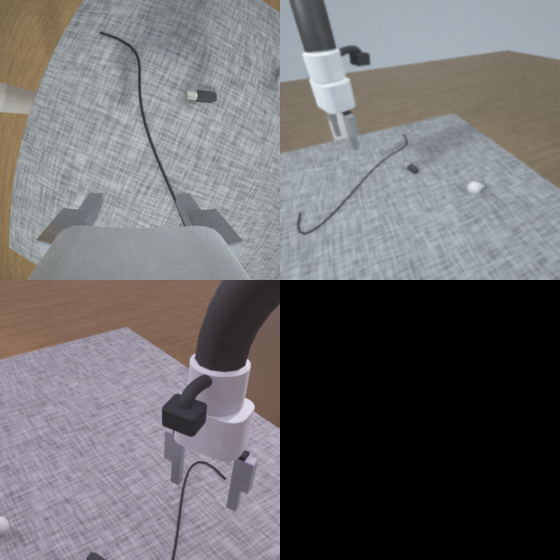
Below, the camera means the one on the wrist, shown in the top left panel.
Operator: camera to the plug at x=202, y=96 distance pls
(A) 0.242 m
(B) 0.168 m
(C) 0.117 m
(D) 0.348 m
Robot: A
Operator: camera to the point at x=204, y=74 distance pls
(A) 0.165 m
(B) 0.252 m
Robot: B
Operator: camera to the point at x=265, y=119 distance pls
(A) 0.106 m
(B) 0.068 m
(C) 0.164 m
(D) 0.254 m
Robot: D
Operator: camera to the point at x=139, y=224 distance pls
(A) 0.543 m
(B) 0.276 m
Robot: B
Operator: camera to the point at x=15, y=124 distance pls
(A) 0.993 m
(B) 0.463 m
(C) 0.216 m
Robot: A
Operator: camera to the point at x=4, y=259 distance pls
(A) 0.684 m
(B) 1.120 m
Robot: B
